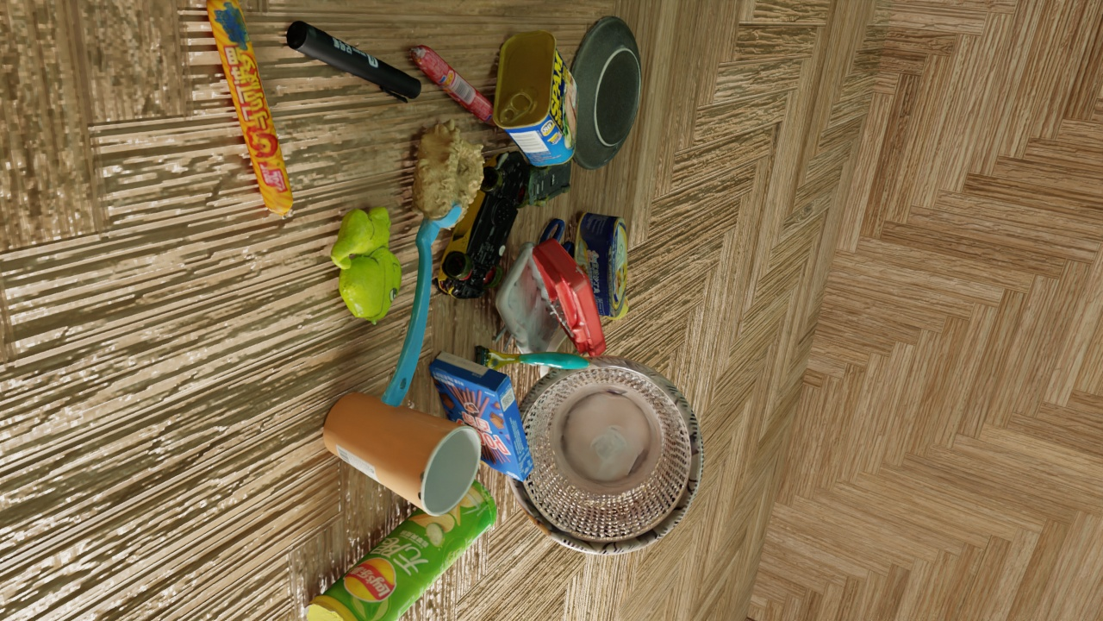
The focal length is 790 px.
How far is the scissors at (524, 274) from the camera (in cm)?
93.3
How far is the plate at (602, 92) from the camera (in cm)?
94.1
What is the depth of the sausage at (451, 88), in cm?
70.2
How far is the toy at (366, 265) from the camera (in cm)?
65.1
